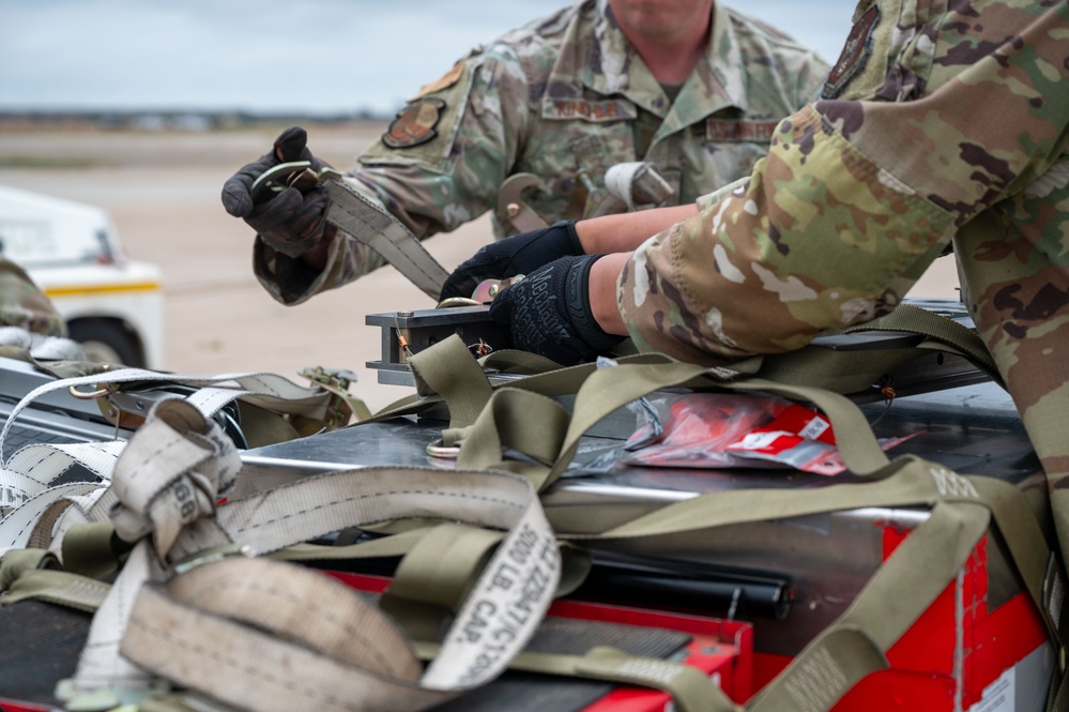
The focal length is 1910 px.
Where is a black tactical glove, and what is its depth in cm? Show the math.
Location: (514, 257)
Edges: (442, 286), (575, 232)
Size in the image = sqrt((575 - 442)^2 + (286 - 232)^2) = 144 px
Physical size ≈ 19.2 cm
Distance from the camera = focal length * physical size / size in the image = 1910 * 19.2 / 144 = 254.7 cm
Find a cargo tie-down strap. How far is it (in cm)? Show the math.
Location: (385, 237)
Edges: (326, 186), (441, 285)
Size in the image = sqrt((441 - 326)^2 + (285 - 186)^2) = 152 px
Physical size ≈ 21.5 cm
Distance from the camera = focal length * physical size / size in the image = 1910 * 21.5 / 152 = 270.2 cm
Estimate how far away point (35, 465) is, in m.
2.202
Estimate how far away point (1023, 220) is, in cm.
208.0
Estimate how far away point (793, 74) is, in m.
3.431
